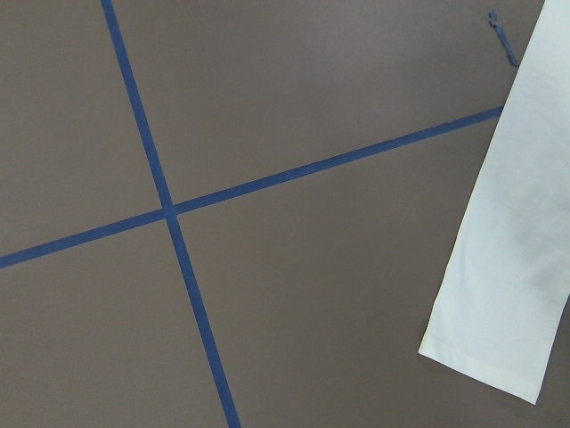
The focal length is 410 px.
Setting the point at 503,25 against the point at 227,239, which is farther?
the point at 503,25

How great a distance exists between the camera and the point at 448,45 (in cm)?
45.1

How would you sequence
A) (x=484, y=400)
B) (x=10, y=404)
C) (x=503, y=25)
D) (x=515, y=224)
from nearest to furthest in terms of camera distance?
1. (x=10, y=404)
2. (x=484, y=400)
3. (x=515, y=224)
4. (x=503, y=25)

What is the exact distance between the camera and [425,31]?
1.478ft

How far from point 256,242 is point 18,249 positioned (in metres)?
0.207

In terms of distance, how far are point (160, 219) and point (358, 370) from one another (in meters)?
0.227

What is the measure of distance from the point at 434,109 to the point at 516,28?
148mm

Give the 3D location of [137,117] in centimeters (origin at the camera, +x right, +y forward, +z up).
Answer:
(-14.1, 39.5, 9.4)

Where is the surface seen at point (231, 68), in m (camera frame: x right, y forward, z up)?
(-0.054, 0.415, 0.148)

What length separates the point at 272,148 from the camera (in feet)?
1.329

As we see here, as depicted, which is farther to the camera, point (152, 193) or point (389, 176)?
point (389, 176)

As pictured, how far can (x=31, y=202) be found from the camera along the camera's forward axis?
36.9 centimetres

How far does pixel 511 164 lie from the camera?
43.1cm

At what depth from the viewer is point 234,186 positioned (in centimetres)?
39.4

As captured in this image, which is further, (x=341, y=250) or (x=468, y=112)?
(x=468, y=112)

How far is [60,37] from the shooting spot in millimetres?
400

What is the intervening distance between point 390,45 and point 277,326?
1.031ft

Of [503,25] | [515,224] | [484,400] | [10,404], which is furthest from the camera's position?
[503,25]

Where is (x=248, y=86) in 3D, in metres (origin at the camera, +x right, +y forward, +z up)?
(-0.036, 0.414, 0.130)

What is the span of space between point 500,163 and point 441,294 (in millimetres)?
153

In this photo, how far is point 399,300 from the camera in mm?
394

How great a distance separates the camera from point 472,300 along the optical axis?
39.9 cm

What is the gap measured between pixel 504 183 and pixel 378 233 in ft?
0.477
